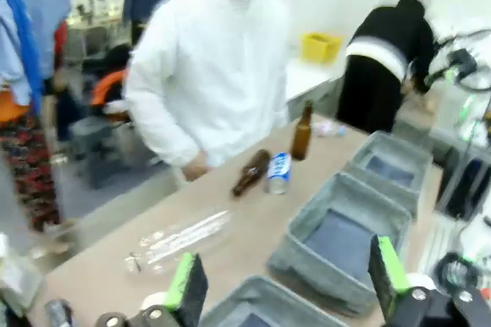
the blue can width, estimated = 5.8 centimetres
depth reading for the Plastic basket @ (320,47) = 203.7 centimetres
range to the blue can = 79.5 centimetres
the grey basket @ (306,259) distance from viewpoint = 52.7 centimetres
